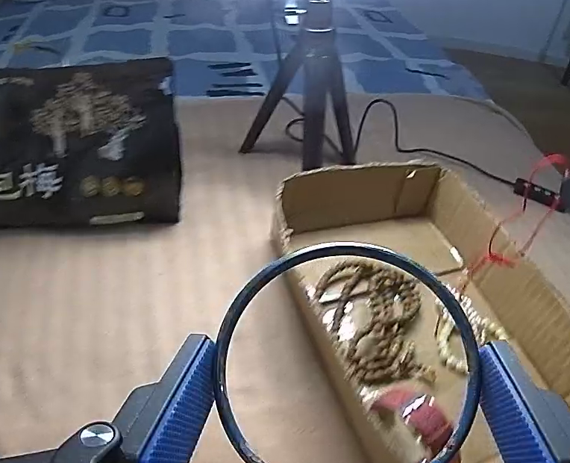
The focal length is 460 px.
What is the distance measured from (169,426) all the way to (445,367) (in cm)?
27.4

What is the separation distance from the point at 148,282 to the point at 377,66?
563mm

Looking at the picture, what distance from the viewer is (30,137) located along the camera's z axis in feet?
1.095

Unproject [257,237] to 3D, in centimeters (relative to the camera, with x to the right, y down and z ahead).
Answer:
(-2.4, 0.5, 40.4)

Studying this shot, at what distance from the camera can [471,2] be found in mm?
1638

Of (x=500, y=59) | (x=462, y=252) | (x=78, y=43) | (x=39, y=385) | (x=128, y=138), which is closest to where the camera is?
(x=39, y=385)

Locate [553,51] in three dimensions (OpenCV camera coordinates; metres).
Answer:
(1.287, -0.889, 1.850)

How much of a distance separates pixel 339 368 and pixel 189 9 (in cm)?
83.3

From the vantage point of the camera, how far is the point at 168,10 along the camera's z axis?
0.843 metres

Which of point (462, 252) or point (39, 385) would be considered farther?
point (462, 252)

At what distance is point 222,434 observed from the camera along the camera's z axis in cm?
27.2

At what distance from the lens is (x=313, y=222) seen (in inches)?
15.84

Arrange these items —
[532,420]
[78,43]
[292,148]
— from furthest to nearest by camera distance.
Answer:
1. [78,43]
2. [292,148]
3. [532,420]

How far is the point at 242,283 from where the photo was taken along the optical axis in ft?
1.196

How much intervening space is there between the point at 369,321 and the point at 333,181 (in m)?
0.121

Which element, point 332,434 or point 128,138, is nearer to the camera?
point 332,434

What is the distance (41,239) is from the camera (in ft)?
1.220

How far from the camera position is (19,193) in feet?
1.165

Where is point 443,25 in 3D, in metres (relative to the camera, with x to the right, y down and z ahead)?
(0.643, -0.869, 1.707)

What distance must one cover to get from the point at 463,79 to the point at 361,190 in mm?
487

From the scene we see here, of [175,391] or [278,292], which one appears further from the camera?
[278,292]

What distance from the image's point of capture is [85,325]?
0.319 m

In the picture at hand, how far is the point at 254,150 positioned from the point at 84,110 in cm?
21.0
